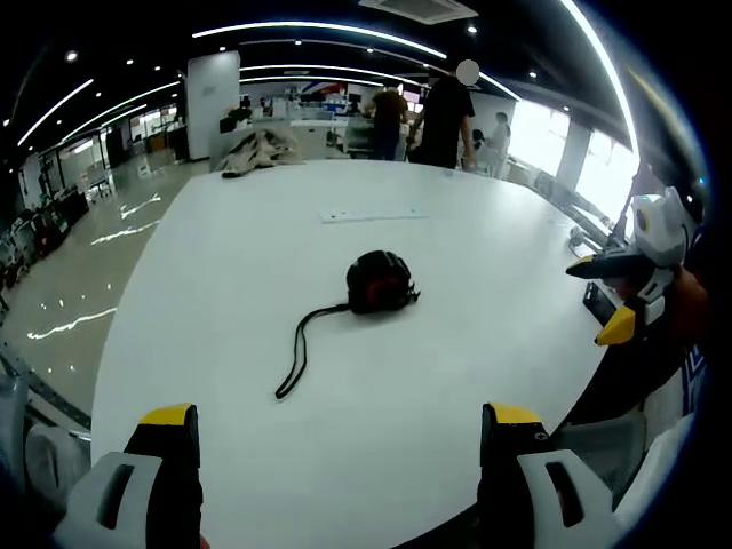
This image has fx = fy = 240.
the tape measure at 381,280 vs the spot at pixel 303,104, which is further away Answer: the spot at pixel 303,104
the spot at pixel 384,379 vs the spot at pixel 303,213, which is further away Answer: the spot at pixel 303,213
the spot at pixel 431,440 vs the spot at pixel 231,310, which is further away Answer: the spot at pixel 231,310
the spot at pixel 339,288 vs the spot at pixel 368,117, which is further away Answer: the spot at pixel 368,117
